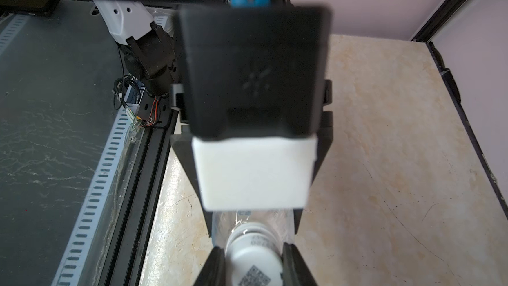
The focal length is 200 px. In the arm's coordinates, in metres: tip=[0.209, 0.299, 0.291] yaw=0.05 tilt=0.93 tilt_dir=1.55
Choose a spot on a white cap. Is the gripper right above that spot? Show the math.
White cap: at (254, 262)
Where the gripper would land: (253, 256)
Gap right in the image ≈ 0.000 m
Gap up in the image ≈ -0.002 m
Image right, in the arm's axes = (cos(yaw), sin(yaw)) = (cos(0.05), sin(0.05)) = (0.999, 0.050)
Image up, in the arm's axes = (-sin(yaw), cos(yaw)) = (-0.050, 0.999)
Move = gap right × image right + gap up × image up = 0.000 × (0.999, 0.050) + (-0.002) × (-0.050, 0.999) = (0.000, -0.002) m
Target = tip + move = (0.209, 0.299) + (0.000, -0.002) = (0.209, 0.297) m
Distance to move = √(0.000² + (-0.002)²) = 0.002 m
Lined up (within 0.02 m)? 0.002 < 0.02, so yes
